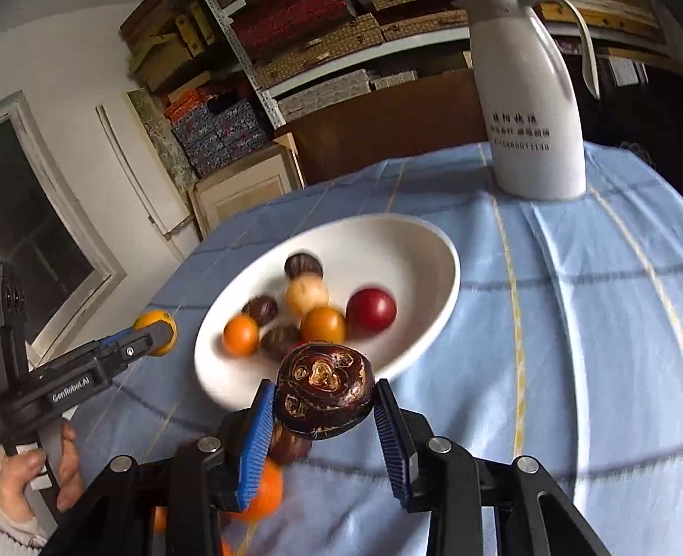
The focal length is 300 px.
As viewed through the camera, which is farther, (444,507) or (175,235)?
(175,235)

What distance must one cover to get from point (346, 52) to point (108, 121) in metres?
1.14

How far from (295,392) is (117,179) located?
1.53 metres

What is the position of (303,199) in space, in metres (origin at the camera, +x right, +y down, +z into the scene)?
(-0.078, -0.164, 0.620)

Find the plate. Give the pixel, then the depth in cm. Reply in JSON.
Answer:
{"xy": [428, 255], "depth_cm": 27.8}

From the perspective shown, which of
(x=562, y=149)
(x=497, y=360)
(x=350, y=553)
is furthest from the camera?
(x=562, y=149)

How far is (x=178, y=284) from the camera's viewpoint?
524mm

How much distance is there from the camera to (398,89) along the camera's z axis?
969 mm

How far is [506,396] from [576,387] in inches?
2.00

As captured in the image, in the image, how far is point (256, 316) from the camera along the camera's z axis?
291 mm

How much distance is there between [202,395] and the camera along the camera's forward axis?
0.27m

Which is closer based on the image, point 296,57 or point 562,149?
point 562,149

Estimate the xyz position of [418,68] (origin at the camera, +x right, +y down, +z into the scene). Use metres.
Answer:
(0.308, -0.828, 0.964)

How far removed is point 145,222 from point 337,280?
1353 mm

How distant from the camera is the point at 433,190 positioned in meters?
0.44

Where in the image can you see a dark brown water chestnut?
(324, 391)

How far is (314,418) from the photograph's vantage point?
10.1 cm

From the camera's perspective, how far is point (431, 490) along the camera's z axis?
0.06m

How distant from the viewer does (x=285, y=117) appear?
1.19m

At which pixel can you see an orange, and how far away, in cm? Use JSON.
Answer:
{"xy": [267, 492], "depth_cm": 14.1}
